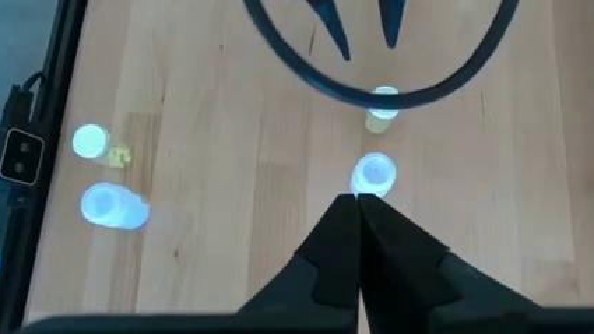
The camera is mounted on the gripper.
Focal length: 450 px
* **required jaw opening for the small bottle near x=113, y=207:** 0.033 metres
* **the white bottle near x=373, y=175 depth estimate:** 0.346 metres
* **d(the small bottle near x=113, y=207, the white bottle near x=373, y=175):** 0.204 metres
